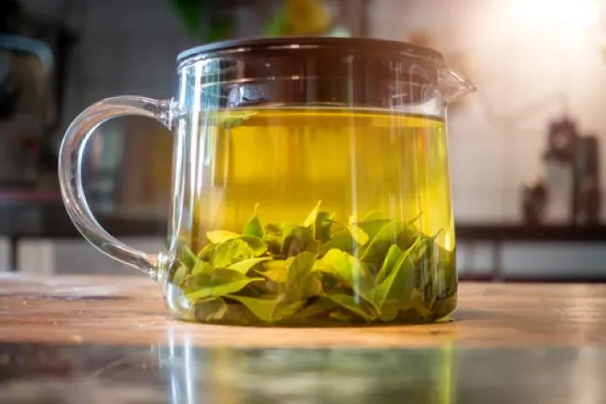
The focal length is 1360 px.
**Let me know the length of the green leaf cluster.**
4 in

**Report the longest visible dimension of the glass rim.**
4 in

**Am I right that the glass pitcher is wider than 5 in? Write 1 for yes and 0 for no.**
1

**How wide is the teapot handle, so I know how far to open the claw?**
2 in

